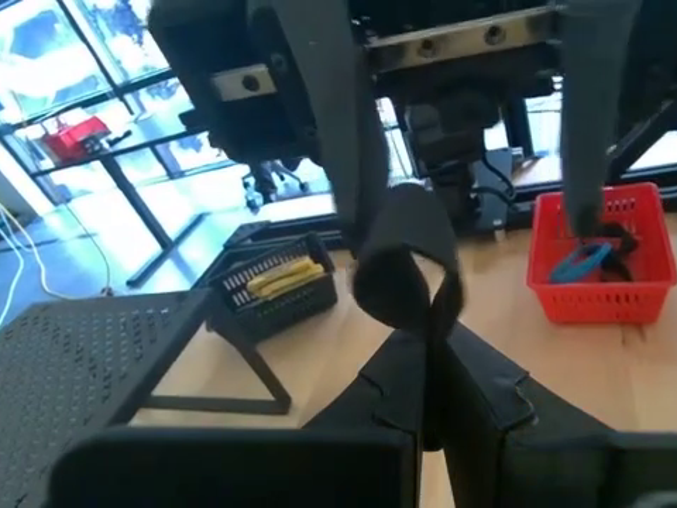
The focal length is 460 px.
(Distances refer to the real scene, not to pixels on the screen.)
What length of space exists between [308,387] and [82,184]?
14.293 feet

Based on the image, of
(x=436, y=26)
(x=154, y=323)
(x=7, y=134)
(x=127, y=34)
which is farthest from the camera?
(x=7, y=134)

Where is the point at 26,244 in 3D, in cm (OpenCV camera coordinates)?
(-258.9, -7.5, 405.5)

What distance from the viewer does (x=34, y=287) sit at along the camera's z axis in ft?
10.788

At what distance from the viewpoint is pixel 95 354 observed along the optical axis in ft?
1.150

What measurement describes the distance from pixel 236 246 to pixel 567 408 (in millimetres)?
702

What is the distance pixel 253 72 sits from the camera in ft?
0.504

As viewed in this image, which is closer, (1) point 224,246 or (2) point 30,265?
(1) point 224,246

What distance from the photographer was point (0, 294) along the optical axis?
3380mm

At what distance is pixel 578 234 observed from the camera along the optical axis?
0.080 m

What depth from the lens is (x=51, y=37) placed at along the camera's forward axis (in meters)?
3.604

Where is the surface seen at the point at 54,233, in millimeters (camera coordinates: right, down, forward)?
(-2364, -170, 4053)

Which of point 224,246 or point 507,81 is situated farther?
point 224,246

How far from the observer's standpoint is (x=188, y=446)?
0.119 ft

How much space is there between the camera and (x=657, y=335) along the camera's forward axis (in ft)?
1.152

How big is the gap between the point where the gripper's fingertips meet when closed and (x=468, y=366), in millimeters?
31

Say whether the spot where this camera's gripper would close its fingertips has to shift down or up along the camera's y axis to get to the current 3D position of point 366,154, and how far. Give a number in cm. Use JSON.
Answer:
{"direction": "up", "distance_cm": 4.4}

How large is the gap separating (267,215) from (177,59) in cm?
67.1

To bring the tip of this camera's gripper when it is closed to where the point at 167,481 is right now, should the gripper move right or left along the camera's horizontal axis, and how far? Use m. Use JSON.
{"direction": "left", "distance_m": 0.035}

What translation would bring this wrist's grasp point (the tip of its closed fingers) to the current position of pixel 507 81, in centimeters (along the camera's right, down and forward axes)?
(3.5, -7.8, 4.0)

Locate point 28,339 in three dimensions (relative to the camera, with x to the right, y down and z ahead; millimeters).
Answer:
(-260, 72, 410)

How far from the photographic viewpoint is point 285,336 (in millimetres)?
539

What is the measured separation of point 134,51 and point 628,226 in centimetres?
384.5

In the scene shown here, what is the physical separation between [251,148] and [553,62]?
0.359 feet

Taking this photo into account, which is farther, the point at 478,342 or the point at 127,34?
the point at 127,34

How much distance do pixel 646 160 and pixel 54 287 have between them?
136.43 inches

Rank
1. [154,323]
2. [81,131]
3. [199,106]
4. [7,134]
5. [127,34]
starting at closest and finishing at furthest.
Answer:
[199,106]
[154,323]
[81,131]
[127,34]
[7,134]
